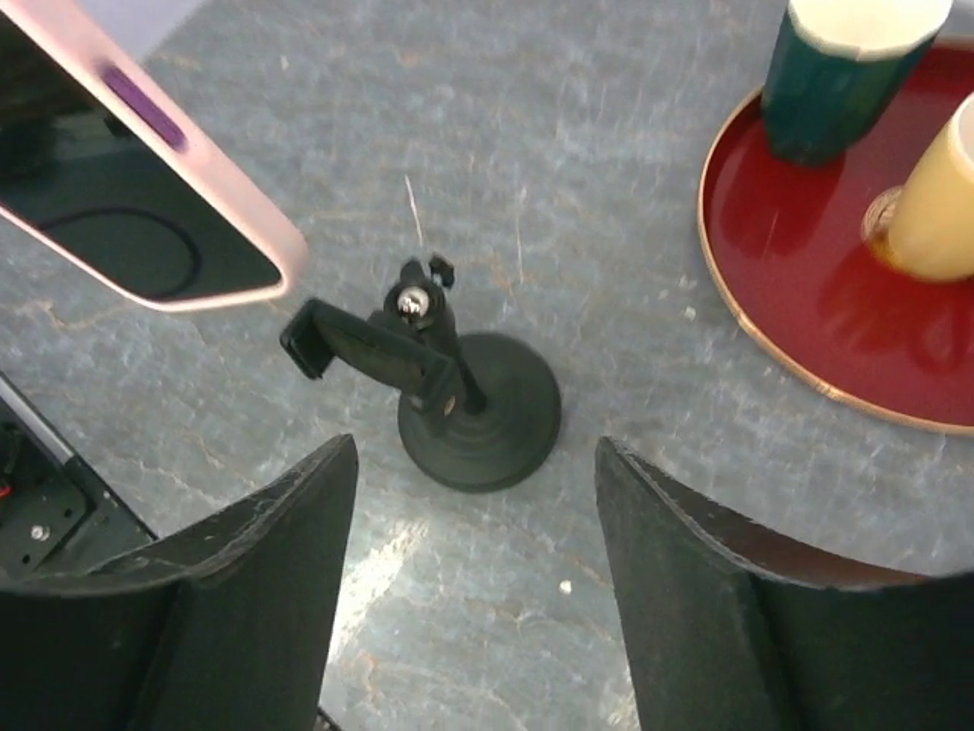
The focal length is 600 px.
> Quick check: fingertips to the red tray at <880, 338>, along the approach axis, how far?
182 mm.
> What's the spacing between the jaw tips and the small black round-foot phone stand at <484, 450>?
244 mm.
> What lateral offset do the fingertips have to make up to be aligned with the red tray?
262 mm to the right.
